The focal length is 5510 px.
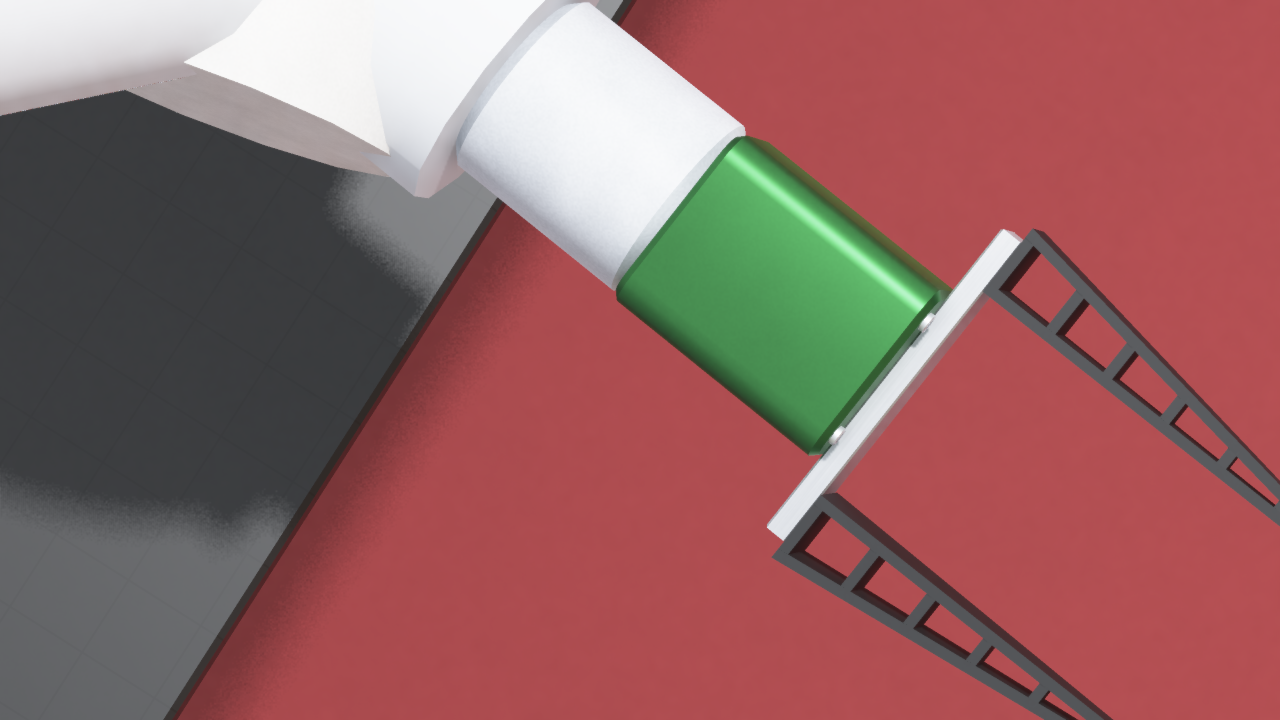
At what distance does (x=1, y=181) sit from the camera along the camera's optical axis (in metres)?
1.550

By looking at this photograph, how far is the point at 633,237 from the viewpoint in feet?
4.264

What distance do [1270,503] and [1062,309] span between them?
0.067 meters

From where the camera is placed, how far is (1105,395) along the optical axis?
85.66 inches

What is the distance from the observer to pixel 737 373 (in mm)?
1293

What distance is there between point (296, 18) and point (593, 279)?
2.908ft

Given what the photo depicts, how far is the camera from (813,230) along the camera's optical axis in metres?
1.290

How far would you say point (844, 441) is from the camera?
4.273 feet

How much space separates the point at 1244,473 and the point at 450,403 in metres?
0.315

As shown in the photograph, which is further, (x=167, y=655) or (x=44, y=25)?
(x=167, y=655)

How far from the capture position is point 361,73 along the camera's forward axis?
1297 mm

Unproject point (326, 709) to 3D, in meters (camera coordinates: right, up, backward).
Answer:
(-0.122, -0.136, -2.149)

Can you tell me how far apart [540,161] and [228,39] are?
0.262 feet

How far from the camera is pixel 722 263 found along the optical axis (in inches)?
50.94

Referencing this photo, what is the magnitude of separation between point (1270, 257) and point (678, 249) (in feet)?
3.022

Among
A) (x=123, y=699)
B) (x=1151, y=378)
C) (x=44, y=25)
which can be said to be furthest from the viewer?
(x=1151, y=378)

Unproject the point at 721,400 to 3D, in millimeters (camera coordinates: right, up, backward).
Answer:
(32, -16, -2168)

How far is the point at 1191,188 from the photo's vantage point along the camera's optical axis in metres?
2.185

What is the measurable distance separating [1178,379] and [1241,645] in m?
0.890

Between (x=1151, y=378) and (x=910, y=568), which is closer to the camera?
(x=910, y=568)

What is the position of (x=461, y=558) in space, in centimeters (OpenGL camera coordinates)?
(-7.0, -7.8, -215.7)

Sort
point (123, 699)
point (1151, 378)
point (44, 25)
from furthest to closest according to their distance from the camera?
point (1151, 378) → point (123, 699) → point (44, 25)

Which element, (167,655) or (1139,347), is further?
(167,655)
